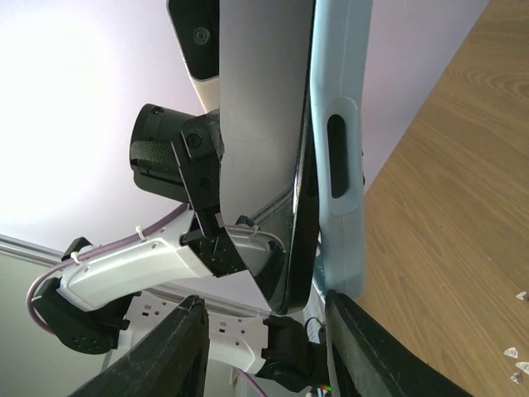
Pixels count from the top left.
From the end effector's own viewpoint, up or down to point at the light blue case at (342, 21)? Up.
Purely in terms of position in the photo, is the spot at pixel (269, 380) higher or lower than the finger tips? Lower.
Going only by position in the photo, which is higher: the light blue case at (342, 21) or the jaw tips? The light blue case at (342, 21).
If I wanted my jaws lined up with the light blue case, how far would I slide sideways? Right by 13 millimeters.
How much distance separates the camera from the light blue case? Approximately 58 millimeters.
